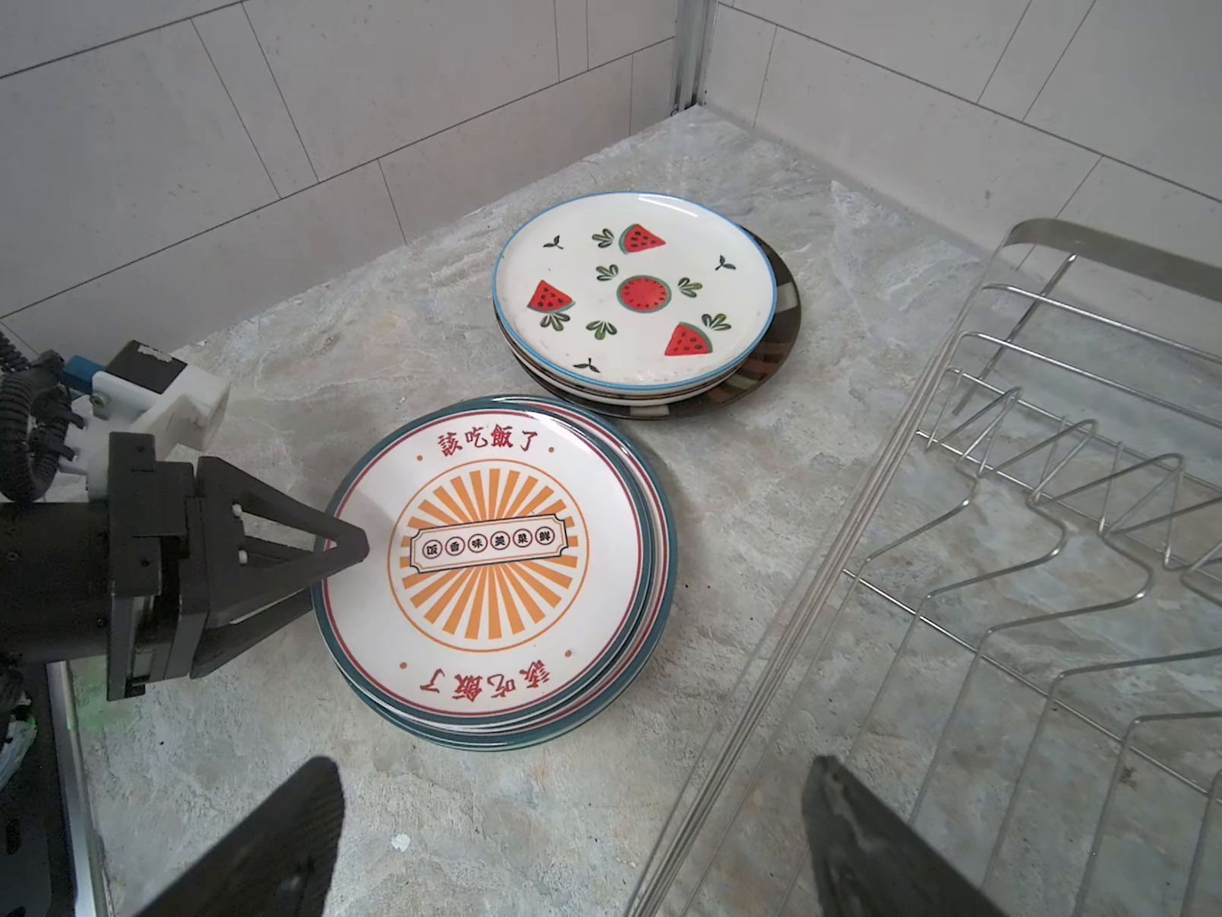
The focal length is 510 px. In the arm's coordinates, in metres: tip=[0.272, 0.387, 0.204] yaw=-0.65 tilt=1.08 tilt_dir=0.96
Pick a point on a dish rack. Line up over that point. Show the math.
Dish rack: pixel (1040, 641)
Where the gripper would land: (579, 844)
Offset right in the image ≈ 0.252 m
Offset up in the image ≈ 0.083 m
Image right, in the arm's axes = (cos(yaw), sin(yaw)) = (cos(-0.65), sin(-0.65)) = (0.796, -0.605)
Image up, in the arm's axes = (-sin(yaw), cos(yaw)) = (0.605, 0.796)
Move = offset right × image right + offset up × image up = 0.252 × (0.796, -0.605) + 0.083 × (0.605, 0.796) = (0.251, -0.086) m
Goal = tip + move = (0.272, 0.387) + (0.251, -0.086) = (0.523, 0.301) m
Length of the move = √(0.251² + (-0.086)²) = 0.265 m
Already lined up (within 0.02 m)? 0.265 ≥ 0.02, so no
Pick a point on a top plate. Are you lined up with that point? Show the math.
Top plate: pixel (633, 281)
Where the gripper would land: (579, 844)
Offset right in the image ≈ 0.054 m
Offset up in the image ≈ 0.339 m
Image right, in the arm's axes = (cos(yaw), sin(yaw)) = (cos(-0.65), sin(-0.65)) = (0.796, -0.605)
Image up, in the arm's axes = (-sin(yaw), cos(yaw)) = (0.605, 0.796)
Move = offset right × image right + offset up × image up = 0.054 × (0.796, -0.605) + 0.339 × (0.605, 0.796) = (0.248, 0.237) m
Goal = tip + move = (0.272, 0.387) + (0.248, 0.237) = (0.520, 0.624) m
Length of the move = √(0.248² + 0.237²) = 0.343 m
Lined up (within 0.02 m)? 0.343 ≥ 0.02, so no
